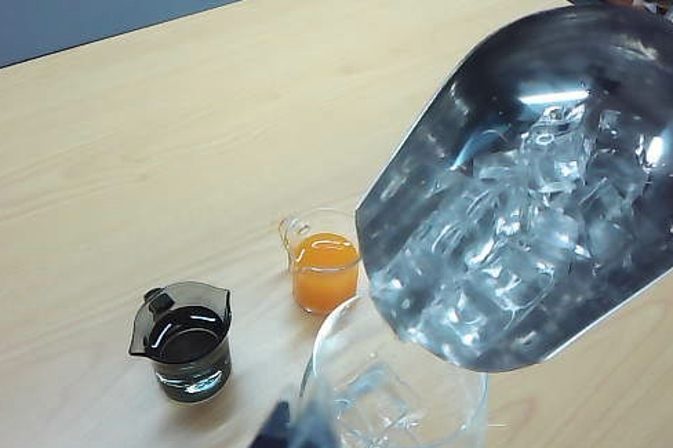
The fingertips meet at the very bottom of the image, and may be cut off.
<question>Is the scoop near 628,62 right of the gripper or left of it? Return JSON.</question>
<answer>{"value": "right"}</answer>
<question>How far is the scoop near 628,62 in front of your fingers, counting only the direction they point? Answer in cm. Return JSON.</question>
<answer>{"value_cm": 18.4}</answer>
